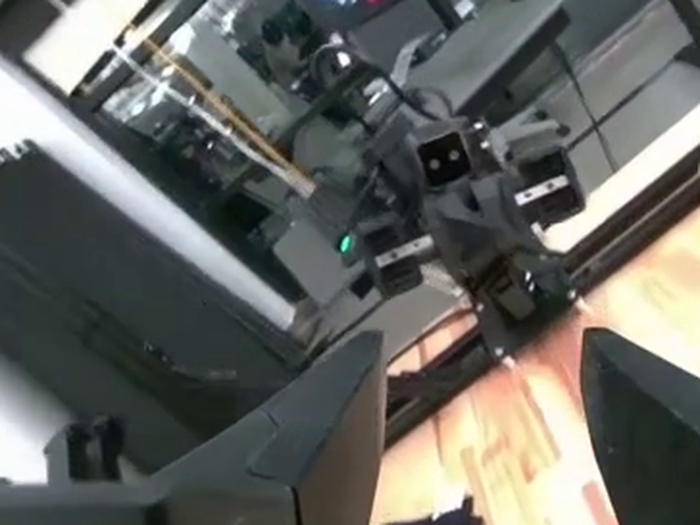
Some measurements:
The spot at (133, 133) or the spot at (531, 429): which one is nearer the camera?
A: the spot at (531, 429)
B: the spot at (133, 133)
A
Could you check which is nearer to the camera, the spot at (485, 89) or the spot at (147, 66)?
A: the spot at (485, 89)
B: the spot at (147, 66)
A
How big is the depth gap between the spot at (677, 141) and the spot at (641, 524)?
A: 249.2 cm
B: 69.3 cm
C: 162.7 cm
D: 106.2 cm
B
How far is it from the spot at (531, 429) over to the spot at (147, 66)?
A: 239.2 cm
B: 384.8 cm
B
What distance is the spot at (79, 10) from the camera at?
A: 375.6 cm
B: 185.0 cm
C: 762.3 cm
A
